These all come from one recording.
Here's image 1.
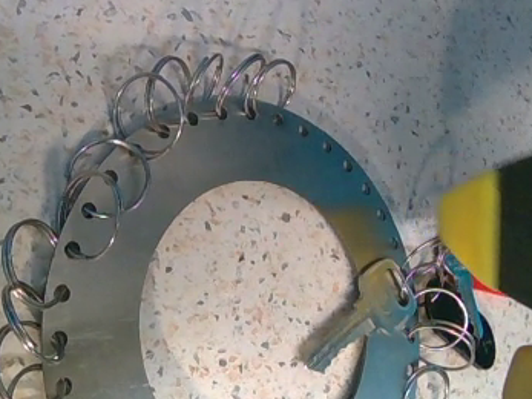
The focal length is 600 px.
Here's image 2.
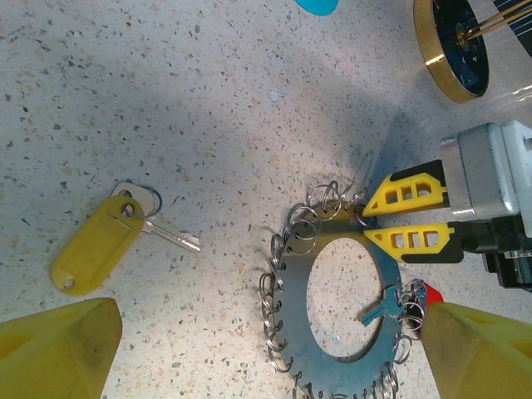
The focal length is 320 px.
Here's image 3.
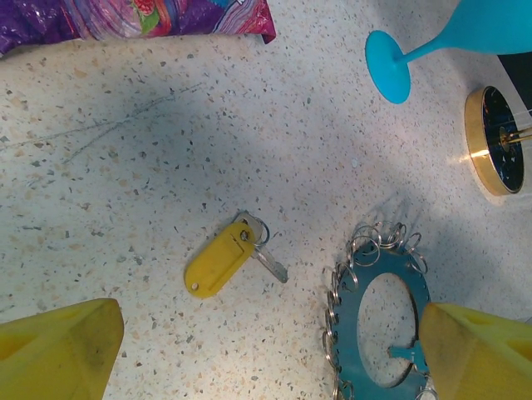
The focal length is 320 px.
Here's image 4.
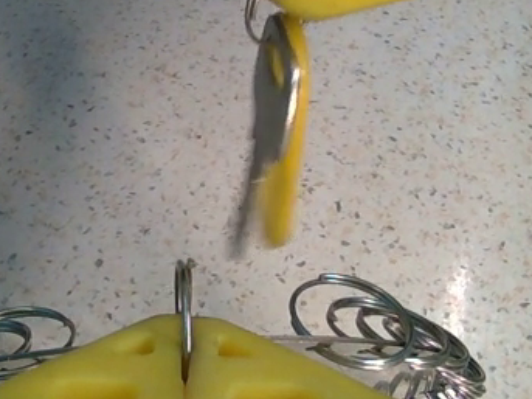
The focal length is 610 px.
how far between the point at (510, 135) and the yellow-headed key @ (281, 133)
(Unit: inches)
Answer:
9.8 inches.
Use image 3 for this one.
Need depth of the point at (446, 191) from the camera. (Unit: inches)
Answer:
14.1 inches.
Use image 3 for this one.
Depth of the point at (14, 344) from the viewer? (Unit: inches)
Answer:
2.9 inches.
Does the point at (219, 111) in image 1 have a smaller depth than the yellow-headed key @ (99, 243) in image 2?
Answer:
No.
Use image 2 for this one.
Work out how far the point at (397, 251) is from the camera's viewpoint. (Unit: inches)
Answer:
9.0 inches.
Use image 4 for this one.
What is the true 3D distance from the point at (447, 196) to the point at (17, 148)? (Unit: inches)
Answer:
7.9 inches.
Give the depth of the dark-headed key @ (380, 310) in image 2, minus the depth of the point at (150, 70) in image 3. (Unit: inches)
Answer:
3.2 inches.
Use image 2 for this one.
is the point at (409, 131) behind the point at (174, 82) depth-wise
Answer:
Yes.
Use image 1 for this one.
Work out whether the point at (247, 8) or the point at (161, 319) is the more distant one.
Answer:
The point at (247, 8).
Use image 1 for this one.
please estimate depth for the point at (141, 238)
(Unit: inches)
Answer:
6.5 inches.
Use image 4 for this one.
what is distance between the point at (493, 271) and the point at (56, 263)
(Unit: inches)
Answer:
7.5 inches.
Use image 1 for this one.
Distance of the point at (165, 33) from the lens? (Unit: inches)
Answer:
7.2 inches.
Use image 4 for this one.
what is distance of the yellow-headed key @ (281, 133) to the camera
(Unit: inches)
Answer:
4.0 inches.
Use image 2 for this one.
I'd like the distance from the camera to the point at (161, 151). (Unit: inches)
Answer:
6.7 inches.
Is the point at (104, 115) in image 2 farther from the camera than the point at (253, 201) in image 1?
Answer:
No.
